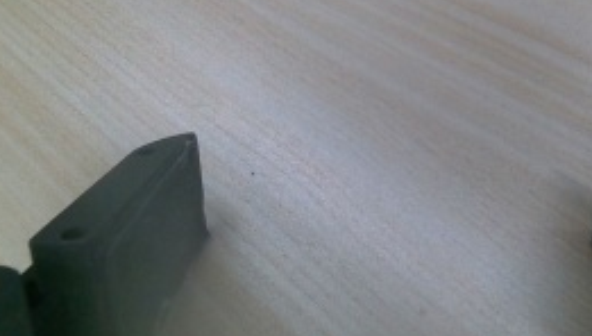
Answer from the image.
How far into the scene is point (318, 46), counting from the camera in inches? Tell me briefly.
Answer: Somewhere near 5 inches.
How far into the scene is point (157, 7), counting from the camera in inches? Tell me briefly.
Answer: Somewhere near 5 inches.
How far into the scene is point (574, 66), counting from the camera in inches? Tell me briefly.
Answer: Somewhere near 4 inches.
